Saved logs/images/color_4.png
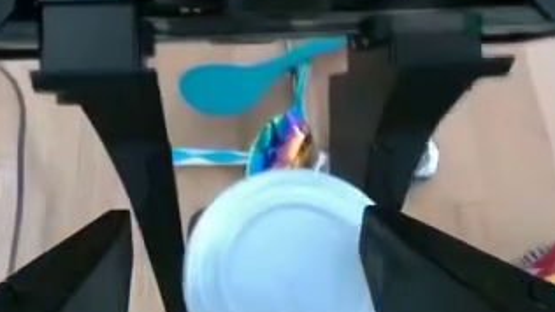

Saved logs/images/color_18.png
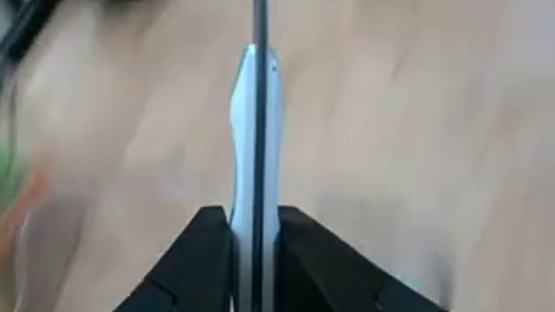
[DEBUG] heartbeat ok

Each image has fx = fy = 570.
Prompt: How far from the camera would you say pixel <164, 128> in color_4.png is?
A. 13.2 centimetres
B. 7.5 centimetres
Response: A

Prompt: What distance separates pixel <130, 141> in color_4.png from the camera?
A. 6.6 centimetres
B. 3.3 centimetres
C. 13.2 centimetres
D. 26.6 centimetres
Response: C

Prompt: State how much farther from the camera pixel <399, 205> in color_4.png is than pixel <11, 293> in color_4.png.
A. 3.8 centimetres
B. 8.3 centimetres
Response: B

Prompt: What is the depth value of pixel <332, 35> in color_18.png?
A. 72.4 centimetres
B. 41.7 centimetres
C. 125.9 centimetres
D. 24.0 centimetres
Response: B

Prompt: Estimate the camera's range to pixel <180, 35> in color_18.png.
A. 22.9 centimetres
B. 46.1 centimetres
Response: B

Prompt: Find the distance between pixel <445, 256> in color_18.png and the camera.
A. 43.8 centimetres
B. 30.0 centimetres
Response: B

